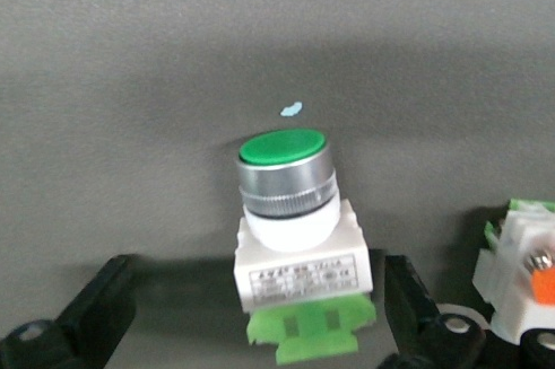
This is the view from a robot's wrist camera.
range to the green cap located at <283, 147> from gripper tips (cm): 7.0
